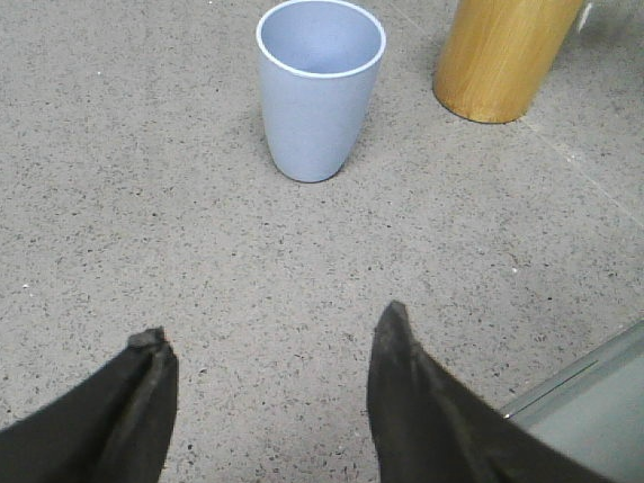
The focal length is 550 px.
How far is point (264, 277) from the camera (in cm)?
35.7
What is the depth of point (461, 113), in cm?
45.0
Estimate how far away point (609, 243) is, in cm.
38.3
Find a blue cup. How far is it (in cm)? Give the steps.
Pixel: (322, 47)
Opposite edges: (260, 91), (370, 91)
Apparent size = 370 - 260 = 110 px
Real size ≈ 6.9 cm
Depth = focal length * real size / apparent size = 550 * 6.9 / 110 = 34.5 cm
